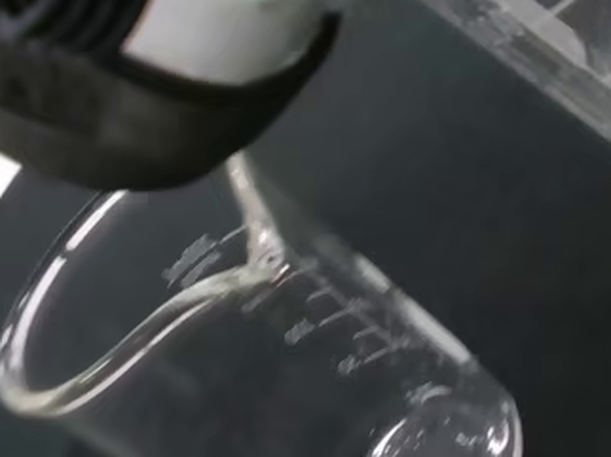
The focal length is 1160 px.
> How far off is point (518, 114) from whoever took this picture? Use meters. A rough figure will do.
0.35m.
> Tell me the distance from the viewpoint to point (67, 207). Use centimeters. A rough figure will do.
Around 57cm.
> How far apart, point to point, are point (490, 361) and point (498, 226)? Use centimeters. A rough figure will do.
Roughly 5cm.
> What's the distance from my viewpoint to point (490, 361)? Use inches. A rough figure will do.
11in, roughly.
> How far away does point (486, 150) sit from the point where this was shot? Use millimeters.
I'd estimate 354mm.
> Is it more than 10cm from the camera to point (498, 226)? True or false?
True.
